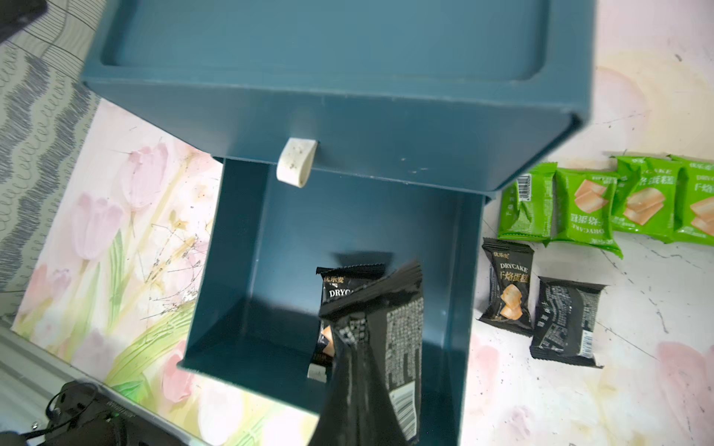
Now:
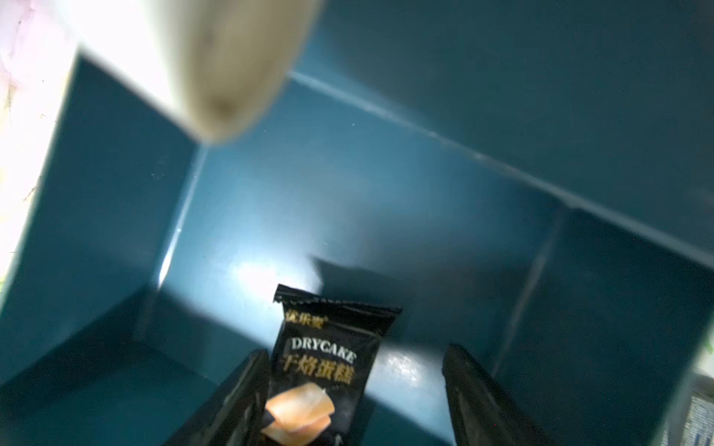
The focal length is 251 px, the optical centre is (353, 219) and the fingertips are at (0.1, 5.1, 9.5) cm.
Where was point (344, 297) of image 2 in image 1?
[353, 265]
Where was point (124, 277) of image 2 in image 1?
[234, 292]
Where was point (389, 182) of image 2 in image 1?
[364, 206]
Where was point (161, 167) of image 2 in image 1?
[245, 228]
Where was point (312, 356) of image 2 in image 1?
[341, 298]
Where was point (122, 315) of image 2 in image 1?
[234, 316]
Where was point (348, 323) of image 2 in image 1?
[358, 277]
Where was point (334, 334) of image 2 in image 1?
[351, 284]
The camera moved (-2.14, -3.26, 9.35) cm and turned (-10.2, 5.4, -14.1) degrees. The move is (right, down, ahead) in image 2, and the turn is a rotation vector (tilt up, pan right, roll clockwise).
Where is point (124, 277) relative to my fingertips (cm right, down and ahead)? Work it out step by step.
Match in image 1: (234, 292)
Lens distortion: small
With the camera's turn undone = (234, 292) rotated by (10.2, -5.4, 14.1) degrees = (198, 214)
Parallax in x = 198 - 124 = 74 px
Pixels from centre = 198 - 353 = -155 px
Depth = (focal length · move right - pixels from centre · move ahead) / parallax = (251 · (-2.14) - (-155) · 9.35) / 74 = (-537.14 - (-1449.25)) / 74 = 912.11 / 74 = 12.3 cm
Right of the camera ≈ -11.3 cm
Down from the camera ≈ 2.7 cm
From the fingertips = (right, down, depth) - fingertips = (-11.3, 2.7, 12.3) - (0.1, 5.1, 9.5) = (-11.4, -2.4, 2.8) cm
Between the fingers? no
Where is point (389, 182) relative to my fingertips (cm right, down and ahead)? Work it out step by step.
Match in image 1: (364, 206)
Lens distortion: small
With the camera's turn undone = (364, 206) rotated by (10.2, -5.4, 14.1) degrees = (349, 161)
Parallax in x = 349 - 389 = -40 px
Pixels from centre = 349 - 353 = -4 px
Depth = (focal length · move right - pixels from centre · move ahead) / parallax = (251 · (-2.14) - (-4) · 9.35) / (-40) = (-537.14 - (-37.4)) / (-40) = -499.74 / (-40) = 12.5 cm
Right of the camera = (x - centre x) · depth / focal length = (389 - 353) · 12.5 / 251 = 1.8 cm
Down from the camera = (y - centre y) · depth / focal length = (182 - 219) · 12.5 / 251 = -1.8 cm
From the fingertips = (right, down, depth) - fingertips = (1.8, -1.8, 12.5) - (0.1, 5.1, 9.5) = (1.7, -6.9, 3.0) cm
Between the fingers? no
